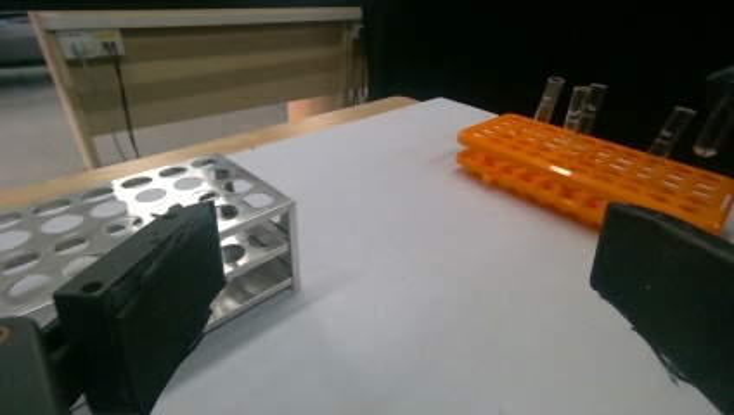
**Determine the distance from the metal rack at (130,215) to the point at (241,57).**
roughly 62.1 inches

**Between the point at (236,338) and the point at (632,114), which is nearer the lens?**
the point at (236,338)

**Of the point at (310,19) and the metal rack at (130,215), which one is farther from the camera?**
the point at (310,19)

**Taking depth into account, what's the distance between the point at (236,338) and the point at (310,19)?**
roughly 66.2 inches

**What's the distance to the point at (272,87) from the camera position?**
roughly 69.3 inches

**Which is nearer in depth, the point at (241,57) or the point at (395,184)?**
the point at (395,184)

